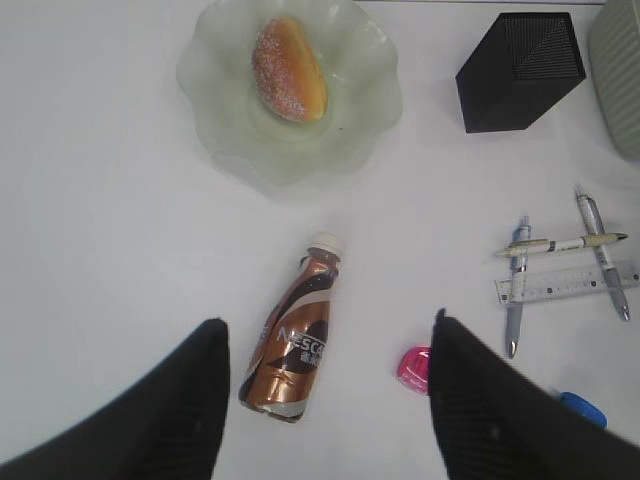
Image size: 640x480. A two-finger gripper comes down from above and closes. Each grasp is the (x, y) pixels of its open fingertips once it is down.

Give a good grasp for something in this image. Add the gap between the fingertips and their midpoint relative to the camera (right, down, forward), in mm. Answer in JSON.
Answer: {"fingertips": [[260, 305], [338, 334]], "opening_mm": 75, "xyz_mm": [-20, 87, 445]}

